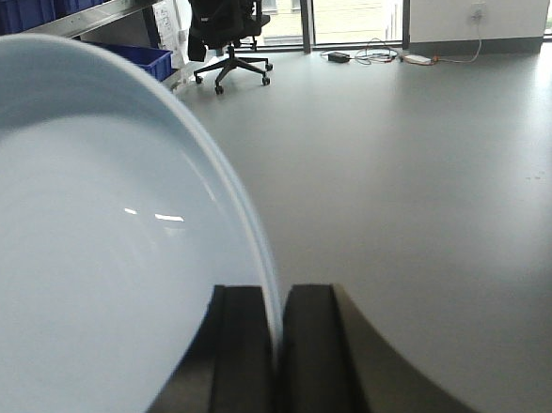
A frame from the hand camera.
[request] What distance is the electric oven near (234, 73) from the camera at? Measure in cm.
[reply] Not in the image
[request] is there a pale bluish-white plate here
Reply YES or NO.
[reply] YES
